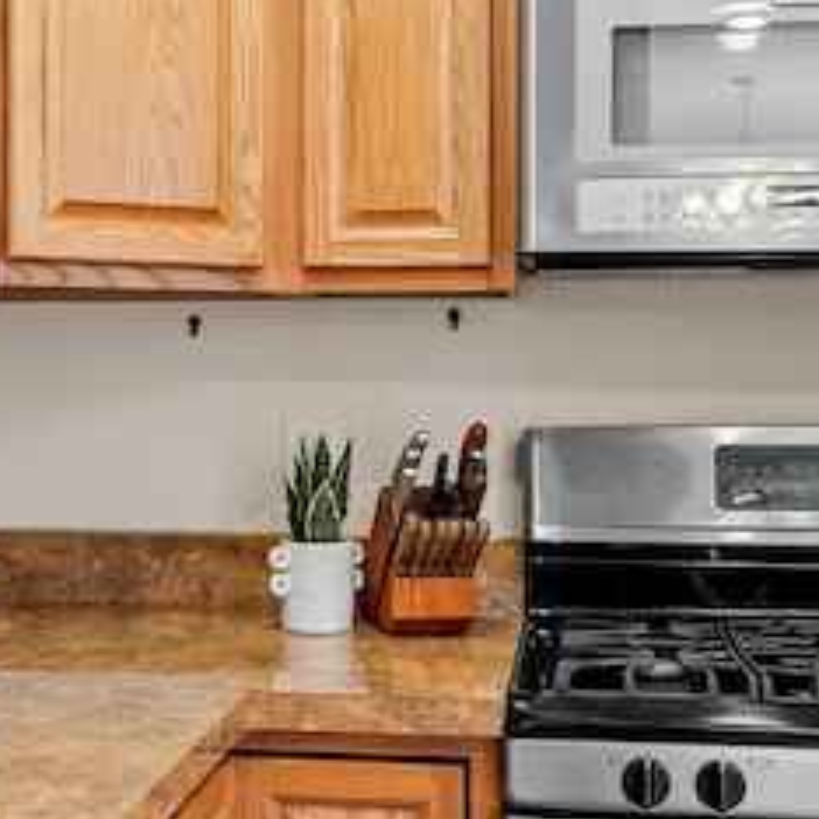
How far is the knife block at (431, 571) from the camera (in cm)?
213.7
